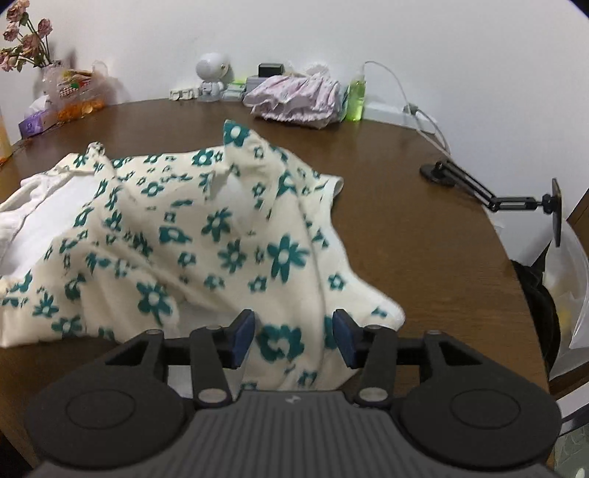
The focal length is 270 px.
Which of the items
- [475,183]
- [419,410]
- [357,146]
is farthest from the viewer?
[357,146]

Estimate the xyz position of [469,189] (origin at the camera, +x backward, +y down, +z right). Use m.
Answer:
(-0.341, -0.090, 0.257)

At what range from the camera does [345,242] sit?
0.247m

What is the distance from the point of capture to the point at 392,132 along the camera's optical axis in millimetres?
496

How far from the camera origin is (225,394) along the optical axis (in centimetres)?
5.6

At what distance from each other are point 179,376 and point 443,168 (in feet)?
1.320

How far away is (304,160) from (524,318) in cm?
33.0

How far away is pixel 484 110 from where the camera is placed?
0.511 meters

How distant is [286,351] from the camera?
14.1cm

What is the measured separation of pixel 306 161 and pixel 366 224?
141 mm

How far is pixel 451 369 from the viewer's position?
6.1 centimetres

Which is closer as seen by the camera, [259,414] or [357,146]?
[259,414]

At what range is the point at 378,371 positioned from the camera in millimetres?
66

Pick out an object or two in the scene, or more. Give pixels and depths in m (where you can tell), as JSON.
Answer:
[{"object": "crumpled pale-pink garment", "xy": [295, 96], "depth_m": 0.409}, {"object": "green bottle", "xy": [356, 96], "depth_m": 0.496}, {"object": "vase", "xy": [51, 78]}, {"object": "round dark-brown wooden table", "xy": [387, 228], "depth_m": 0.266}]

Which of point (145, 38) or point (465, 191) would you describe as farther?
point (145, 38)

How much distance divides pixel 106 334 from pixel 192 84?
0.754 metres

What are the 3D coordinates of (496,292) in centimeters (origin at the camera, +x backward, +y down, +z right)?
(-21.3, 4.0, 19.5)

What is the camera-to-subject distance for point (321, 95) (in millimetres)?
414
